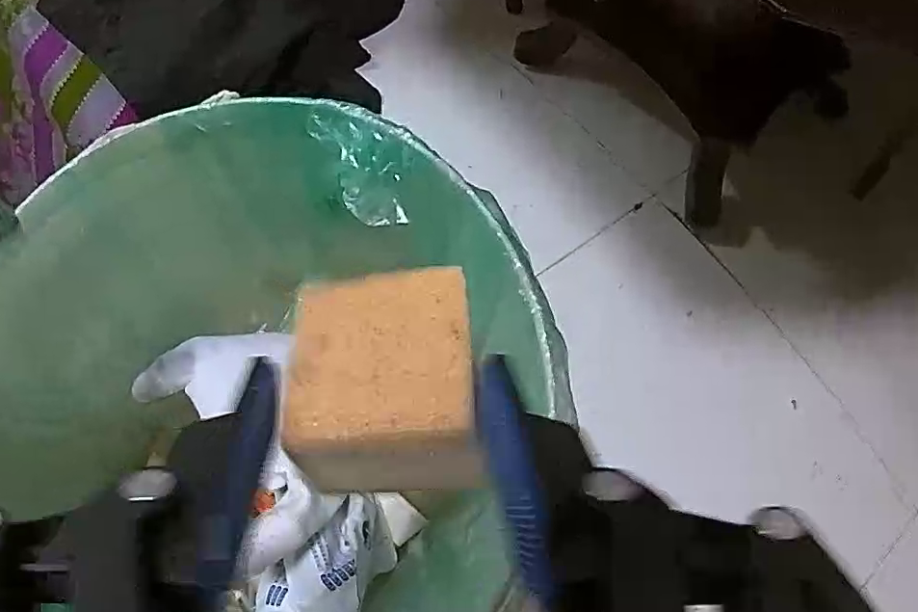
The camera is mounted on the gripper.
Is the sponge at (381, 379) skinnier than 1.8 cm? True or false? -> False
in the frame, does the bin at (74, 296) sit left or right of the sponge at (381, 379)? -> Left
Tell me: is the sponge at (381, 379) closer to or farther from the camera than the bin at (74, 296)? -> Closer
